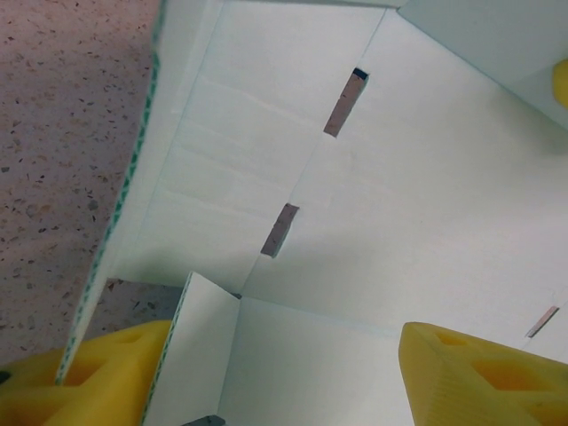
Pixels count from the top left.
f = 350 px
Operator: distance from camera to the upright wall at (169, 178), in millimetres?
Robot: Its depth is about 100 millimetres.
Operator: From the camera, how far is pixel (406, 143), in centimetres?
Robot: Around 11.0 centimetres.
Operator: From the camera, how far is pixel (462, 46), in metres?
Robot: It's roughly 0.096 metres from the lens.
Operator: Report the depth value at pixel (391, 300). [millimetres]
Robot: That's 144 millimetres.
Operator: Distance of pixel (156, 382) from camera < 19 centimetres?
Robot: Yes.
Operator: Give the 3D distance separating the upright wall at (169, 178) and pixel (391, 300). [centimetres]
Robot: Around 10.1 centimetres, point to point.
